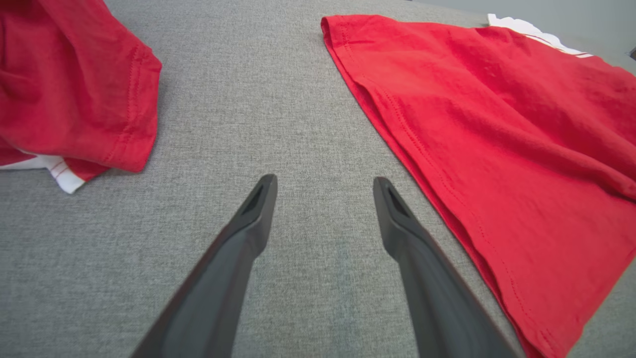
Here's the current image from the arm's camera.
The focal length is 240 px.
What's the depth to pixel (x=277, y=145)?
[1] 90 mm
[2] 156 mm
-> 2
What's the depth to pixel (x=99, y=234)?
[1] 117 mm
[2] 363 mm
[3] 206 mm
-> 1
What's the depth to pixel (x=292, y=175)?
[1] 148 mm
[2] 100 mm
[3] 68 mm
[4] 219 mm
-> 1
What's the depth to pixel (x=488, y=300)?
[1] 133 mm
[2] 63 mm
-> 1
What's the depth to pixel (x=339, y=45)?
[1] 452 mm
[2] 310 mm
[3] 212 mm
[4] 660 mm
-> 3
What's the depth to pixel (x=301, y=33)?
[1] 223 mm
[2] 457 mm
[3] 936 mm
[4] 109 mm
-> 1
